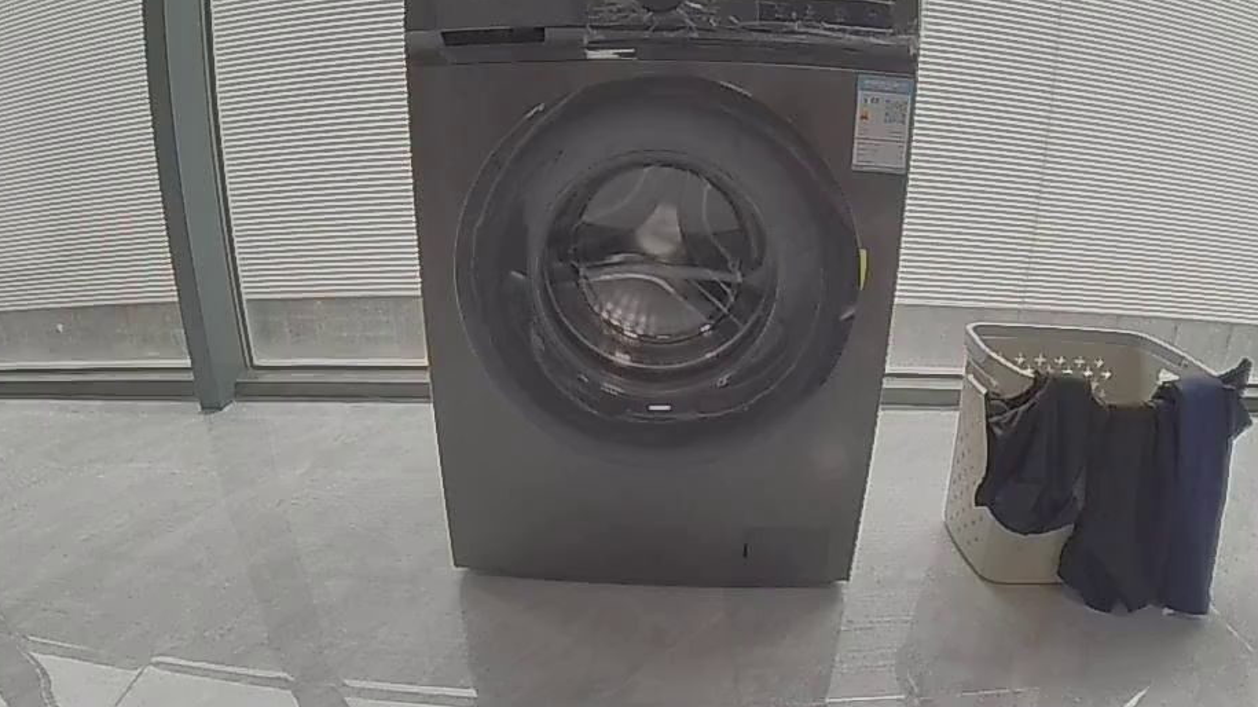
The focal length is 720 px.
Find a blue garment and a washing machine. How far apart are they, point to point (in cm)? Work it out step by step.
Blue garment: at (1207, 400), depth ~ 84.3 cm
Washing machine: at (657, 150), depth ~ 77.5 cm
Difference in the image plane ~ 82.4 cm
Depth difference = 84.3 - 77.5 = 6.8 cm
Total distance = sqrt(difference in the image plane**2 + depth difference**2) = sqrt(82.4**2 + 6.8**2) = 82.7 cm
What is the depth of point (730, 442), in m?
0.908
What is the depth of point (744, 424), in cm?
89.5
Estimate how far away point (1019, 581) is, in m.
1.018
